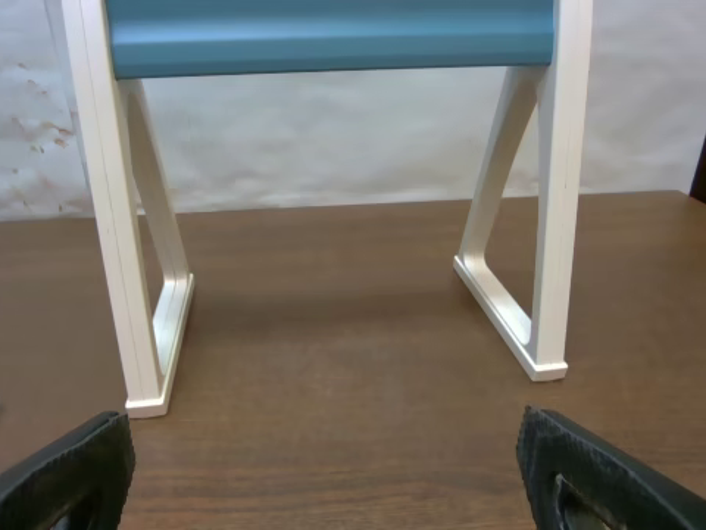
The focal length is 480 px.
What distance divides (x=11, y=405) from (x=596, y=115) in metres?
0.709

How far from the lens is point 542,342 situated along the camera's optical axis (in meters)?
0.345

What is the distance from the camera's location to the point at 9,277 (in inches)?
18.48

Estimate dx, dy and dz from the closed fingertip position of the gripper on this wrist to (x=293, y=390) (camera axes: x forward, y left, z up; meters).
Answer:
(0.249, 0.038, -0.056)

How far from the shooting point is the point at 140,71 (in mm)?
267

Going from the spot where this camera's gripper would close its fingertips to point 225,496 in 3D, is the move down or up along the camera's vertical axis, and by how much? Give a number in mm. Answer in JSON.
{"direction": "down", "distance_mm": 98}

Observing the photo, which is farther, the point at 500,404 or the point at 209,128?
the point at 209,128

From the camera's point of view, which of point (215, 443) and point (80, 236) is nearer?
point (215, 443)

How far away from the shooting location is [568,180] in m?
0.312

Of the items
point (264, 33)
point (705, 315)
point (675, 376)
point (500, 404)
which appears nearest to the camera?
point (264, 33)

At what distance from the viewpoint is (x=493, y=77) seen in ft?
1.943

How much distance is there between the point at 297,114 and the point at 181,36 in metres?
0.320

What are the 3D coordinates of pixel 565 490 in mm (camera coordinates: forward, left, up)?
(84, -37, -39)

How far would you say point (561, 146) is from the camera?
30.6cm

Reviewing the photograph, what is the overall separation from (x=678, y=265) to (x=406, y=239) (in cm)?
27.6

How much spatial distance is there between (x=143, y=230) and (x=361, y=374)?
0.349 metres

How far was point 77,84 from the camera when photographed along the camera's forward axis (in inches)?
10.12

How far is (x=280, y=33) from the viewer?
0.898ft

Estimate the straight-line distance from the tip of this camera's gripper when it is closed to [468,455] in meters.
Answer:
0.233

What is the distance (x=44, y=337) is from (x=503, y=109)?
0.412m

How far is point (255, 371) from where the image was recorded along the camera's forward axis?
1.187ft

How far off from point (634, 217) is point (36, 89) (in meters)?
0.724

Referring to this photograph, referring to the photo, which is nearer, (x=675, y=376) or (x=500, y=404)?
(x=500, y=404)

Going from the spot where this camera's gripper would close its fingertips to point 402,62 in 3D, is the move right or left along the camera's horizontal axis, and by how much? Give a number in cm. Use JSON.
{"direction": "right", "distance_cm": 3.4}

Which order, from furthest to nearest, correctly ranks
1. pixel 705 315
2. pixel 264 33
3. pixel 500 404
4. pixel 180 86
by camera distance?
pixel 180 86 → pixel 705 315 → pixel 500 404 → pixel 264 33

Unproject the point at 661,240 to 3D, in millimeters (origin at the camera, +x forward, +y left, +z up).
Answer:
(555, -343, 27)

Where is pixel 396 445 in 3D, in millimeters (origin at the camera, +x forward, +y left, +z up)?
(306, -27, -114)
